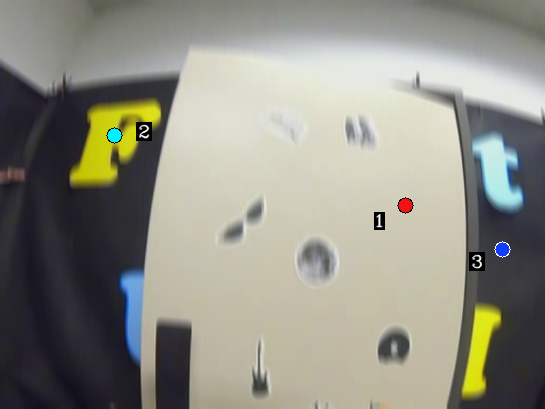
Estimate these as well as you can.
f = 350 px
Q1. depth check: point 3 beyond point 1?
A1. yes

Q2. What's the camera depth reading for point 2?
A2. 1.020 metres

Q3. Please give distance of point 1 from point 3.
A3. 0.737 metres

